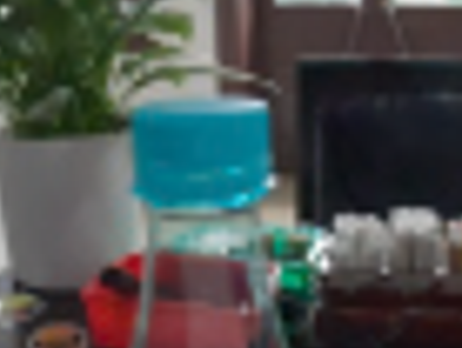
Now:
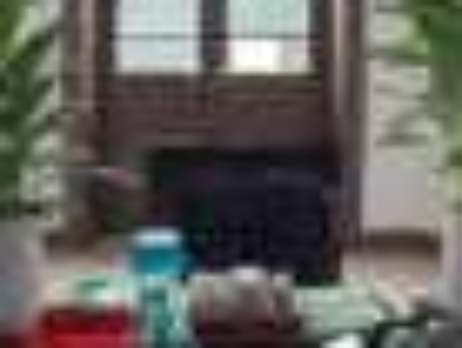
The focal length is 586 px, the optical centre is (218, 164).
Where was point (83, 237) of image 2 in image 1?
hidden
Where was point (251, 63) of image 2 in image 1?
out of view
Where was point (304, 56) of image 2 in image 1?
out of view
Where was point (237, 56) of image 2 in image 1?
out of view
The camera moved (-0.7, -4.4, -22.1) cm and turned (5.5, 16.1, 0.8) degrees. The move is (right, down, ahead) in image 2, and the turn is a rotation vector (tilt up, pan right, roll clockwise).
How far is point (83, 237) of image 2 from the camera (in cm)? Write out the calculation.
Match in image 1: hidden, so can't triangulate
Depth ≈ 377.1 cm
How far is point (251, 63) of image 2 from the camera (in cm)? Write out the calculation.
Match in image 1: out of view, so can't triangulate
Depth ≈ 382.3 cm
